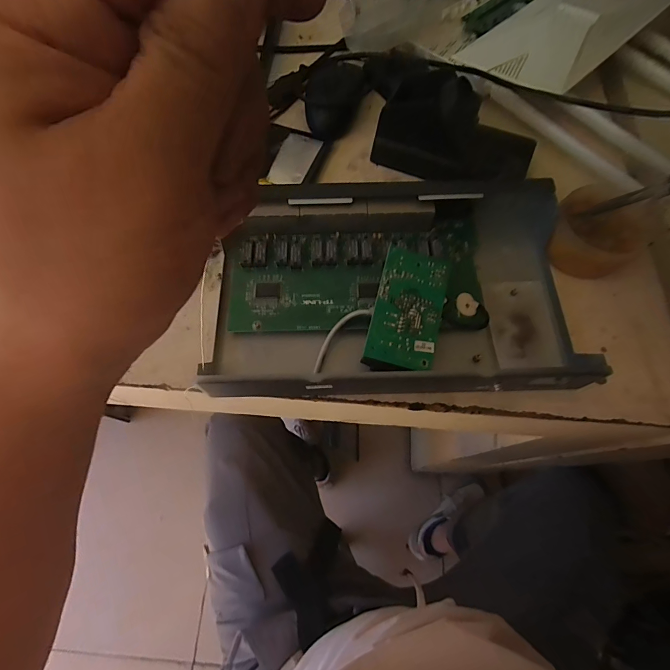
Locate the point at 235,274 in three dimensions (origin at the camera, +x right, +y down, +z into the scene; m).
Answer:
(-0.088, -0.054, 0.324)

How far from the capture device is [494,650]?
0.955 ft

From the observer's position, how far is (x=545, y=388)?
29.3 centimetres

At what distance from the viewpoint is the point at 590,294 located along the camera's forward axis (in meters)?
0.32

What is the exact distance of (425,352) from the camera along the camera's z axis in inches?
10.74

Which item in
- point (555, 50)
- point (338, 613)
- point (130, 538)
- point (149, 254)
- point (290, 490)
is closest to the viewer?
point (149, 254)

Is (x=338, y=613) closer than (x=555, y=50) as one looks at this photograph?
No

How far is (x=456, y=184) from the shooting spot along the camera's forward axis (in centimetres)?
35.8

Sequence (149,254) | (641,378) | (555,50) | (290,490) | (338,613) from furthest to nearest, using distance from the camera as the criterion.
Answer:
(290,490) > (338,613) > (555,50) > (641,378) > (149,254)

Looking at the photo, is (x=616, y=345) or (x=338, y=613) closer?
(x=616, y=345)

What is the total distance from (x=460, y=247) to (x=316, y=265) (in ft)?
0.43

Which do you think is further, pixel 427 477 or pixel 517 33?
pixel 427 477

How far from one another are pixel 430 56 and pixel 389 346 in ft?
1.16

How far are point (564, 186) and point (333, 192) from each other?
0.23 metres

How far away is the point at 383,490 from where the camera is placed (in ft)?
3.19

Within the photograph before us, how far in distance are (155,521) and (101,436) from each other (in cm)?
26.2

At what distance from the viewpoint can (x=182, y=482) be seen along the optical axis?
984 millimetres

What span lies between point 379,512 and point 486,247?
2.731 ft

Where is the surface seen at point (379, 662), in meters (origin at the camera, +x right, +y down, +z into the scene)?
(0.033, 0.244, 0.272)

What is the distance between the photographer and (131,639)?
2.765ft

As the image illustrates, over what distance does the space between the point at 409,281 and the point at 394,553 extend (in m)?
0.90

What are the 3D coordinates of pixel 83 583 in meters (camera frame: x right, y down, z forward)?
(-0.590, 0.582, 0.857)

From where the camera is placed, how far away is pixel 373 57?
0.40 m
